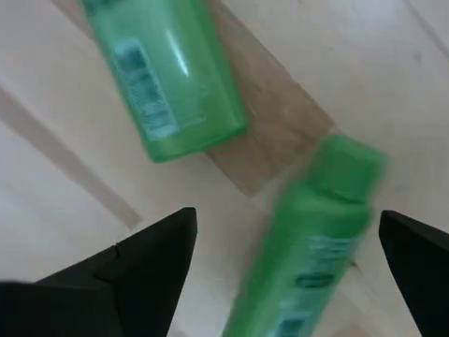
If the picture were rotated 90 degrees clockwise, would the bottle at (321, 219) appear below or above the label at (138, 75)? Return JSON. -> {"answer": "below"}
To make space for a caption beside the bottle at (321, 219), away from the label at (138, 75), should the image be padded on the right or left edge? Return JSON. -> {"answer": "right"}
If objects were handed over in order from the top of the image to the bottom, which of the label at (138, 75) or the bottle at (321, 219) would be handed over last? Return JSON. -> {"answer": "the bottle"}
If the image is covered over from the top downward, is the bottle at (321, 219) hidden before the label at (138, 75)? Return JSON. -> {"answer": "no"}
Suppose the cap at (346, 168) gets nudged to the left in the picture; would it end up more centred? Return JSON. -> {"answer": "yes"}
